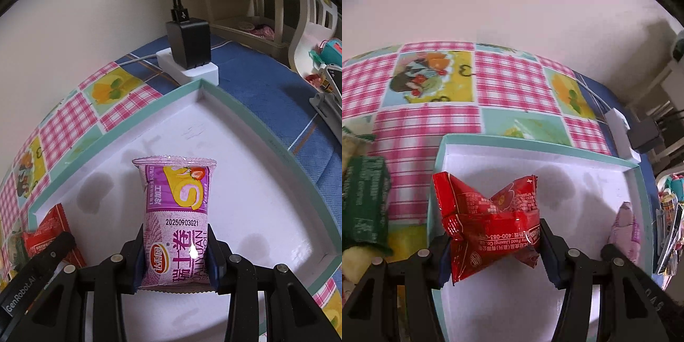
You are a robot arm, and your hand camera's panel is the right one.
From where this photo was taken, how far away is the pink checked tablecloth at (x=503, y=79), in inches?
Approximately 8.3 in
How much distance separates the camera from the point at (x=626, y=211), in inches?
Approximately 5.6 in
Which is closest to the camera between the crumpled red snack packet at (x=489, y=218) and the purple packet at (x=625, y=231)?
The crumpled red snack packet
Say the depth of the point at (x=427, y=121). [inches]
Approximately 5.9 in
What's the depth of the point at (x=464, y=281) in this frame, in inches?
Approximately 4.2 in
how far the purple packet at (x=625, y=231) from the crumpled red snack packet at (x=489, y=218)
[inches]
Approximately 5.6 in
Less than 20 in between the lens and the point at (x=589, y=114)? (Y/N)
Y
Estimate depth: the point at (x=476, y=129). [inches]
Approximately 6.6 in
